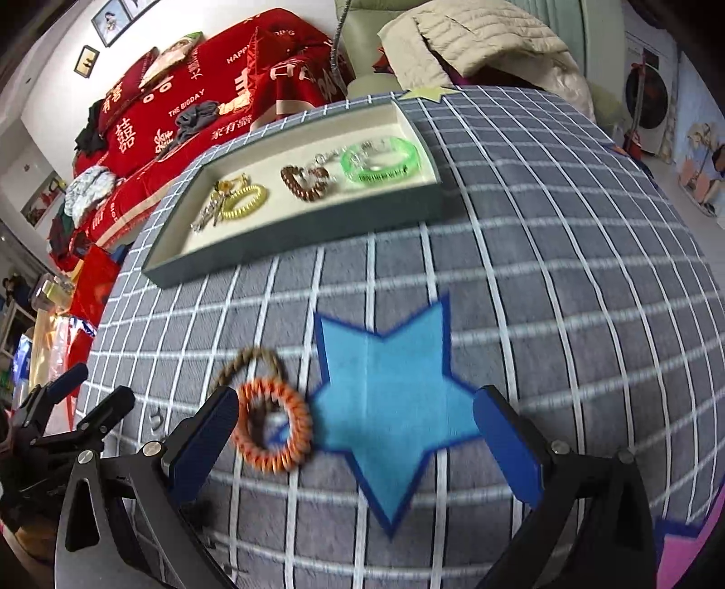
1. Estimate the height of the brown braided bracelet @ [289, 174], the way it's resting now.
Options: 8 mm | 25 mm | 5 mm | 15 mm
25 mm
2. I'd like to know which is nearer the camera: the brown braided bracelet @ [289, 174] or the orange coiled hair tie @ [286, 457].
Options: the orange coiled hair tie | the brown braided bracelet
the orange coiled hair tie
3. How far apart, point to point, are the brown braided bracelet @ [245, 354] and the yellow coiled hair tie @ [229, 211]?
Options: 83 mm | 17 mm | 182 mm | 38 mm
182 mm
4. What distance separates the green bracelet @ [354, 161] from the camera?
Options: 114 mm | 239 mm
239 mm
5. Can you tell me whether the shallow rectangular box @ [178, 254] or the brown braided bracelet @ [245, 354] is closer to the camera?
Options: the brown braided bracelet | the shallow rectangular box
the brown braided bracelet
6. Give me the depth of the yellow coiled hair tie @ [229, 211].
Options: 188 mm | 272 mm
272 mm
